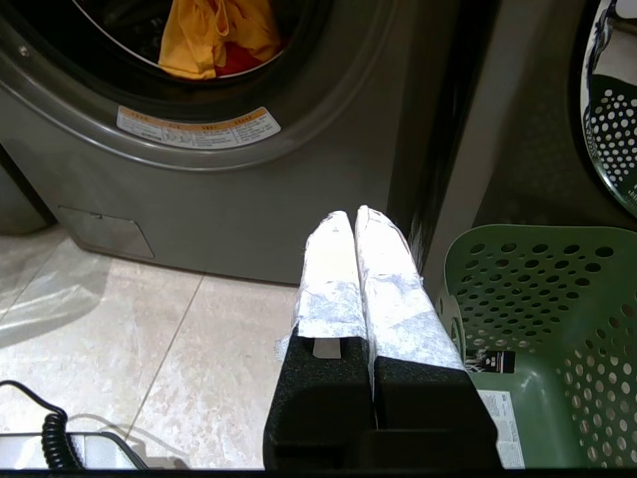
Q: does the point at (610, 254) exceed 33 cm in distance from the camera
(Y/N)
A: Y
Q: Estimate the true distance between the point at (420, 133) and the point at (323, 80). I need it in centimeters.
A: 13.5 cm
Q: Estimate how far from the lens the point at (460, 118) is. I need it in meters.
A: 0.503 m
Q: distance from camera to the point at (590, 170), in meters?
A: 0.458 m
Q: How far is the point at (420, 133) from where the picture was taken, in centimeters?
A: 53.1 cm
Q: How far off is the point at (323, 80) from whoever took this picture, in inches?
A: 20.1 in
